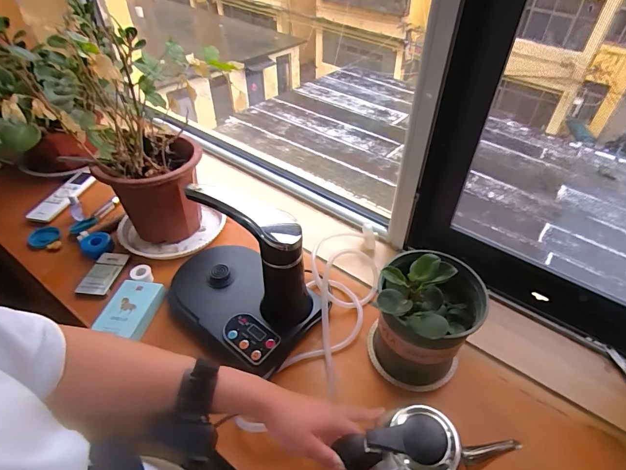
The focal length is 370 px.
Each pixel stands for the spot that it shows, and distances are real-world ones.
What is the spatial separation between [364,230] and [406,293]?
29.7cm

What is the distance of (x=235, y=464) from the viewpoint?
1.667ft

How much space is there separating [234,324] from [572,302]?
0.61 metres

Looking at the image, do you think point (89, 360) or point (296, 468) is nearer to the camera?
point (89, 360)

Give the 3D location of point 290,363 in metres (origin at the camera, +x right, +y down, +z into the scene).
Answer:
(-0.033, 0.209, 0.604)

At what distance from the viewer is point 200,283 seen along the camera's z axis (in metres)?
0.67

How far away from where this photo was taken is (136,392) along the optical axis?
0.40 meters

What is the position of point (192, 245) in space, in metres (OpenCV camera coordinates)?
(-0.249, 0.023, 0.801)

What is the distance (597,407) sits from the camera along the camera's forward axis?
530 mm

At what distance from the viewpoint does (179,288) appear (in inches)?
26.57

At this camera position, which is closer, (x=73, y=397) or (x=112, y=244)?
(x=73, y=397)

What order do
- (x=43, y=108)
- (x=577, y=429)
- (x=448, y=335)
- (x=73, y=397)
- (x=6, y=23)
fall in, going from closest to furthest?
(x=73, y=397), (x=448, y=335), (x=577, y=429), (x=43, y=108), (x=6, y=23)

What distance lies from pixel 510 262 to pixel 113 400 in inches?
26.41

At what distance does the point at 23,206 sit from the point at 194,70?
523 mm

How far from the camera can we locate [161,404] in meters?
0.40

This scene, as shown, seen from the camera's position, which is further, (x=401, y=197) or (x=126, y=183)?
(x=401, y=197)

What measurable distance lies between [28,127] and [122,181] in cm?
21.5

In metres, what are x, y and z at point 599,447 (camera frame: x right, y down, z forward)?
(0.413, 0.306, 0.488)

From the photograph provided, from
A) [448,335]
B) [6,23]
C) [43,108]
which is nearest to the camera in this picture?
[448,335]

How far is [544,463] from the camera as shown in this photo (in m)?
0.48

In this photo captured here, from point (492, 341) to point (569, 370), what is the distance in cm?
12.9

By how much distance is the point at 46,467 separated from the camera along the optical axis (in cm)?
24.7

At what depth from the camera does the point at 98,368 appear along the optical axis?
0.39m
